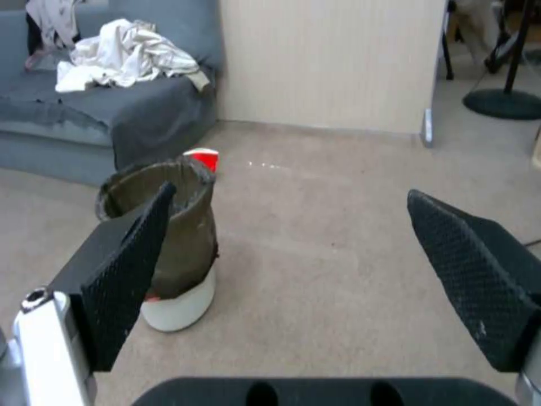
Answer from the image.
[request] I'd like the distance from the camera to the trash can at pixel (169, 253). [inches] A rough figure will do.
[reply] About 23 inches
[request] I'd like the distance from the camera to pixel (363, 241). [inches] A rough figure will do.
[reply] About 35 inches
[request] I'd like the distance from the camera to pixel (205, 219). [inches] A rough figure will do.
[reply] About 25 inches
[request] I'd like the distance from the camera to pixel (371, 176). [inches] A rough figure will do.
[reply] About 47 inches
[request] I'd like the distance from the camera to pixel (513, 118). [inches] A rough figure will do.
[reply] About 62 inches
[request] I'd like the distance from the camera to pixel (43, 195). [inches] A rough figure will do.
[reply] About 48 inches
